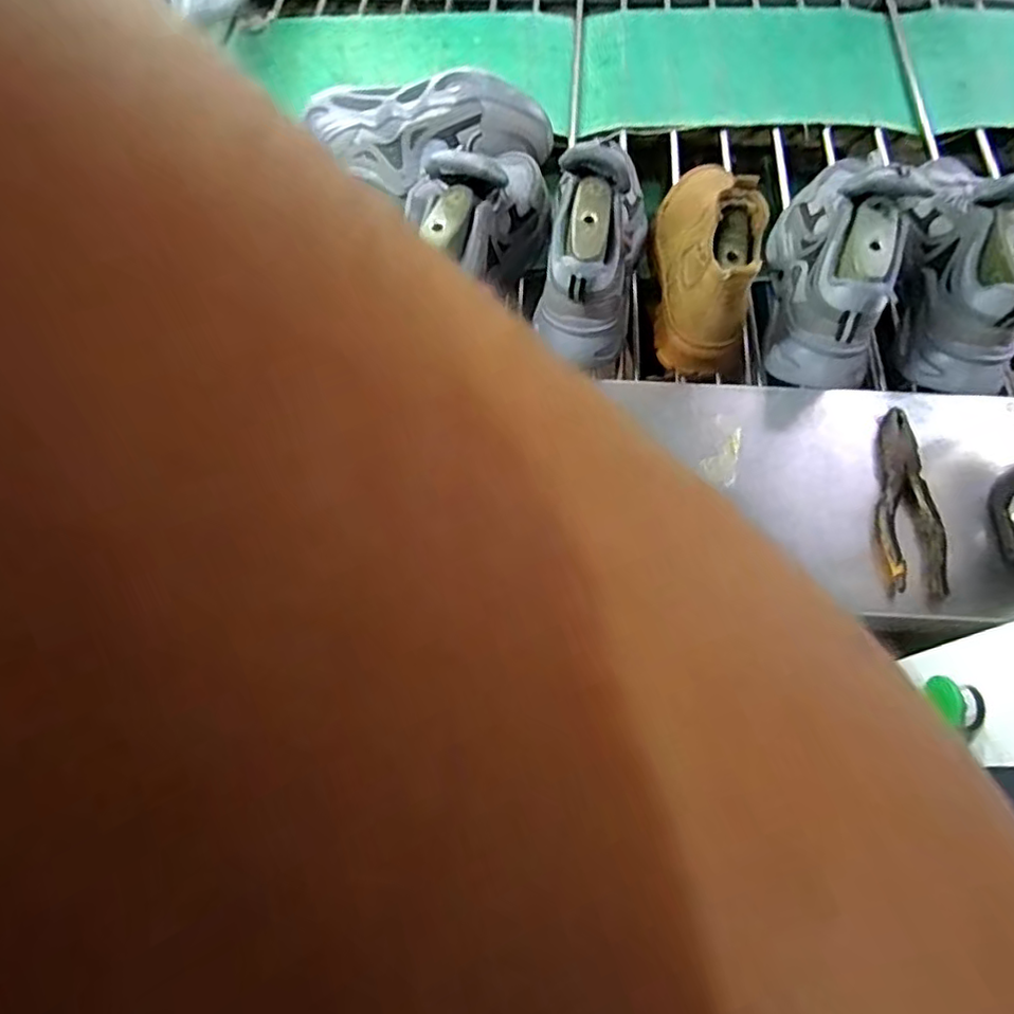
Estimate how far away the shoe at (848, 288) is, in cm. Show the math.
Edges: (871, 159), (788, 385)
Physical size parallel to the image plane ≈ 25.7 cm
Size in pixels = √((871 - 788)² + (385 - 159)²) = 241 px
Focal length ≈ 610 px
Depth = focal length × physical size / size in pixels = 610 × 25.7 / 241 = 65.0 cm
